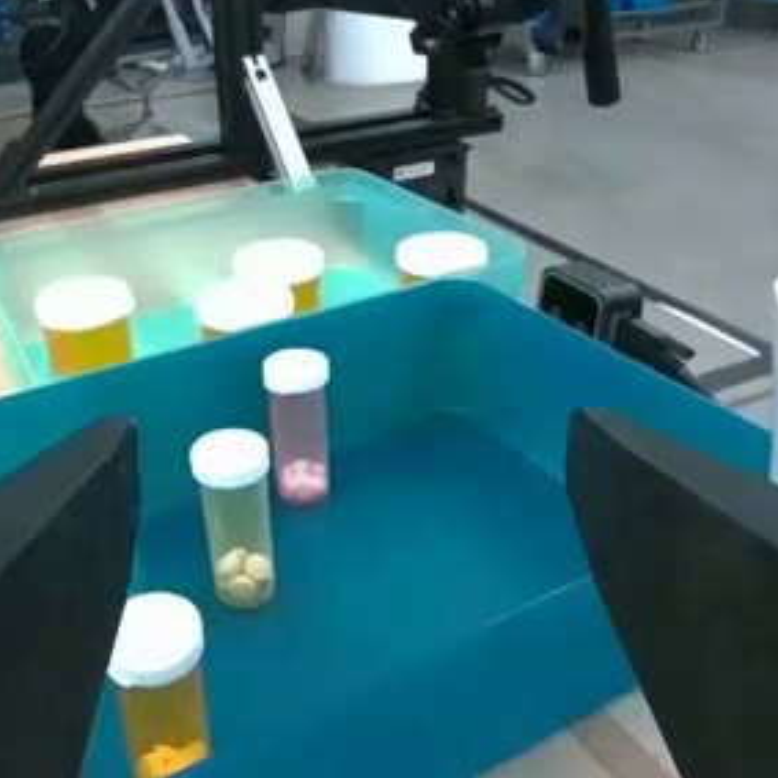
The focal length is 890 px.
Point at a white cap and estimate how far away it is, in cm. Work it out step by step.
Location: (158, 647)
Opposite edges: (155, 592), (155, 685)
Size in the image = 685 − 592 = 93 px
Actual size ≈ 2.3 cm
Distance = focal length × actual size ÷ size in the image = 890 × 2.3 ÷ 93 = 22.0 cm
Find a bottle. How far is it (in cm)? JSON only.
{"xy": [232, 452], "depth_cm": 30.2}
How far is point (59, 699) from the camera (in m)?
0.079
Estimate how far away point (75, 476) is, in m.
0.085
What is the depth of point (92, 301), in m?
0.416
